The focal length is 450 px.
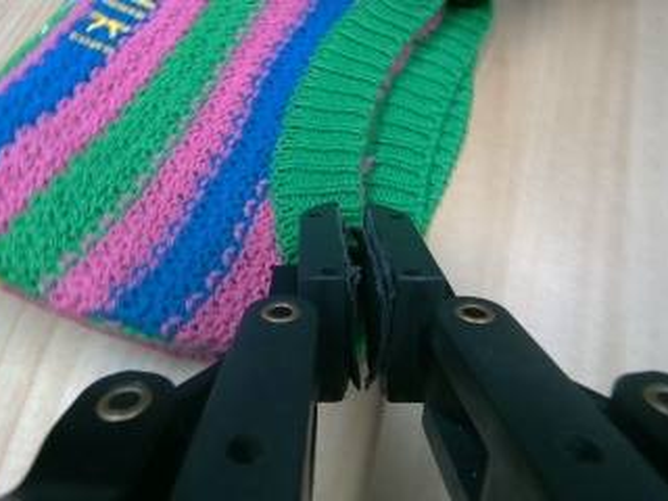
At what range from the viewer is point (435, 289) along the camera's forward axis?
0.077 metres

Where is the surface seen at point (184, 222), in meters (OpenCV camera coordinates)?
(-0.034, -0.006, 0.103)

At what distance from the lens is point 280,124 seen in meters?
0.117

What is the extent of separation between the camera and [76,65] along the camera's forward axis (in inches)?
4.60

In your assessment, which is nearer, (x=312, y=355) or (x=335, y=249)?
(x=312, y=355)

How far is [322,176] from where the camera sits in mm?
107

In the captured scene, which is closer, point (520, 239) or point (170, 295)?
point (170, 295)

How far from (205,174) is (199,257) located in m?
0.022

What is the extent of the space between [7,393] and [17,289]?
0.112 feet

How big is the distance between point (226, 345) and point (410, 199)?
0.054 metres

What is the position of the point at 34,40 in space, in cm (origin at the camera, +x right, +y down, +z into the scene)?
(-8.2, -5.7, 12.0)

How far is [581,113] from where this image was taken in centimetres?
13.4

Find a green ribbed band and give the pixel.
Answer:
[349,103]

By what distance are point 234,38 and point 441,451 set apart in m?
0.120

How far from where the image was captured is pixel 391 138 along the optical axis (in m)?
0.118

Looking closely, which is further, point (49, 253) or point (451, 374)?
point (49, 253)

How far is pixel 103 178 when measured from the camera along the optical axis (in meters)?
0.104

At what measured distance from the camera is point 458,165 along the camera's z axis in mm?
123
